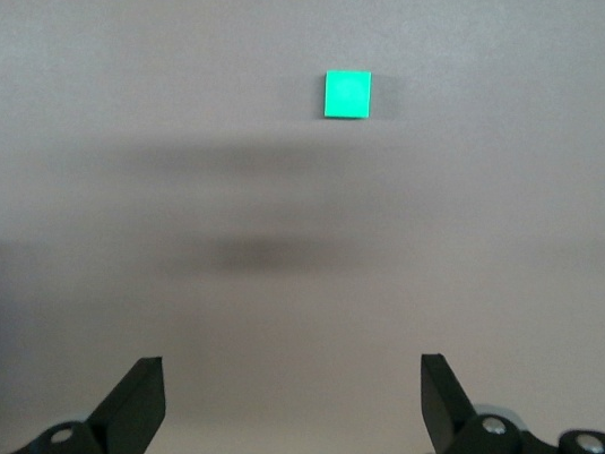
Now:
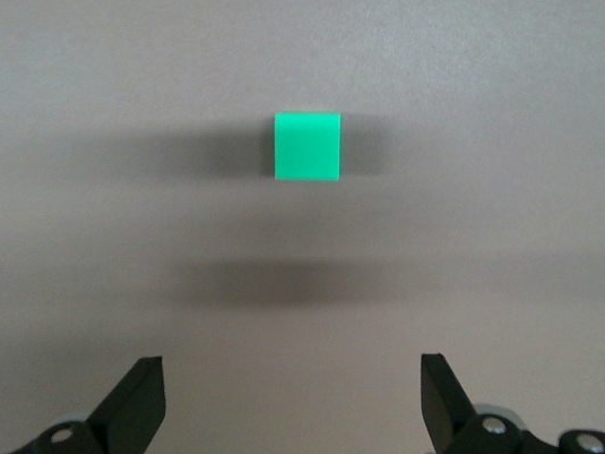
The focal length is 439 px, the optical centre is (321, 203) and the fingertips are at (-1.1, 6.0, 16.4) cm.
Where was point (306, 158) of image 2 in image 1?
[346, 103]
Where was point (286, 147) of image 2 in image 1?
[333, 95]
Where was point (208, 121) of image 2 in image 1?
[277, 76]
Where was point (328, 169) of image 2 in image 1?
[361, 110]
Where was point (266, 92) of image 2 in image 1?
[317, 58]
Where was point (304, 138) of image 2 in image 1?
[345, 89]
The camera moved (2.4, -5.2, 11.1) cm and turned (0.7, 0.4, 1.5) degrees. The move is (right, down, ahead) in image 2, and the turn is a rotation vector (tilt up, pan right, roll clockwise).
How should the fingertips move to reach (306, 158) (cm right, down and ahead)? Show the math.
Match in image 1: (346, 103)
Lens distortion: small
With the camera's turn undone = (346, 103) rotated by (-0.7, -0.4, -1.5) degrees = (340, 108)
Disparity in y = 108 - 158 = -50 px
Pixels from centre = 108 - 203 = -95 px
Depth = (focal length * move down - pixels from centre * move ahead) / disparity = (439 * (-5.2) - (-95) * 11.1) / (-50) = (-2282.8 - (-1054.5)) / (-50) = -1228.3 / (-50) = 24.6 cm
Right of the camera = (x - centre x) * depth / focal length = (306 - 321) * 24.6 / 439 = -0.8 cm
Down from the camera = (y - centre y) * depth / focal length = (158 - 203) * 24.6 / 439 = -2.5 cm
From the fingertips = (right, down, depth) - fingertips = (-0.8, -2.5, 24.6) - (-1.1, 6.0, 16.4) = (0.3, -8.5, 8.2) cm
Is that point where the fingertips would close? no
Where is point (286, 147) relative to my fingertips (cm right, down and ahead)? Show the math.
Match in image 1: (333, 95)
Lens distortion: small
With the camera's turn undone = (333, 95) rotated by (-0.7, -0.4, -1.5) degrees = (327, 100)
Disparity in y = 100 - 147 = -47 px
Pixels from centre = 100 - 203 = -103 px
Depth = (focal length * move down - pixels from centre * move ahead) / disparity = (439 * (-5.2) - (-103) * 11.1) / (-47) = (-2282.8 - (-1143.3)) / (-47) = -1139.5 / (-47) = 24.2 cm
Right of the camera = (x - centre x) * depth / focal length = (286 - 321) * 24.2 / 439 = -1.9 cm
Down from the camera = (y - centre y) * depth / focal length = (147 - 203) * 24.2 / 439 = -3.1 cm
From the fingertips = (right, down, depth) - fingertips = (-1.9, -3.1, 24.2) - (-1.1, 6.0, 16.4) = (-0.8, -9.1, 7.8) cm
Is that point where the fingertips would close? no
